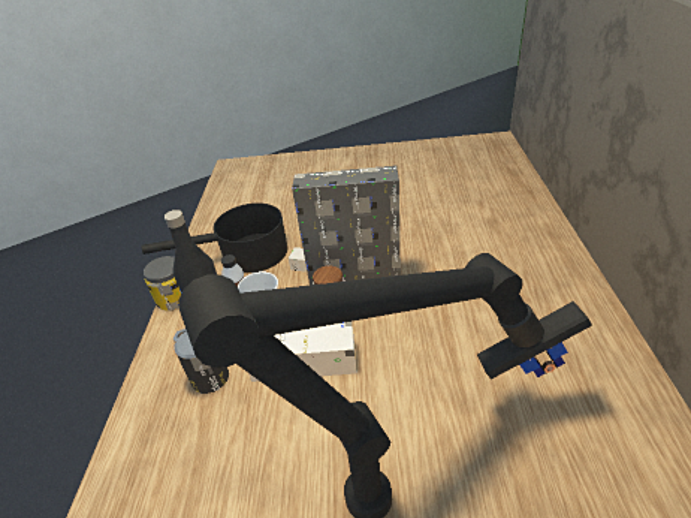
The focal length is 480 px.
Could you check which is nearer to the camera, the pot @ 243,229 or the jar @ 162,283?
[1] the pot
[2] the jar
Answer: 2
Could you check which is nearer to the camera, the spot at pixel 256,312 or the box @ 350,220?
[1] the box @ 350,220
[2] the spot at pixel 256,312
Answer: 2
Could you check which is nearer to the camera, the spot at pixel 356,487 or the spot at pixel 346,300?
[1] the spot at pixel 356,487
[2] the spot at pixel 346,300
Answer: 2
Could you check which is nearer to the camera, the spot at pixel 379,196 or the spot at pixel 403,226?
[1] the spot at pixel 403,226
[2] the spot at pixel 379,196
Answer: 2
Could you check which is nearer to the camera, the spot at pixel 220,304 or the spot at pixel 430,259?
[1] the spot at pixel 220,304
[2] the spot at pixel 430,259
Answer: 1
